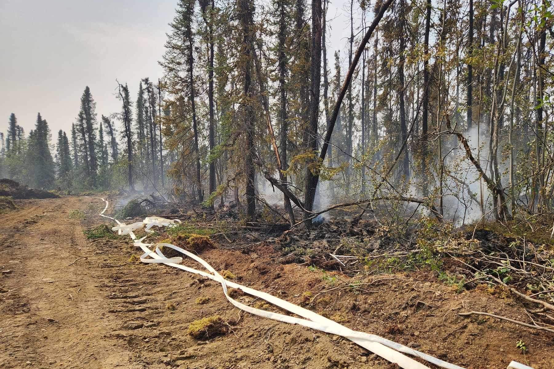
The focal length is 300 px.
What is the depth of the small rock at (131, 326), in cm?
384.0
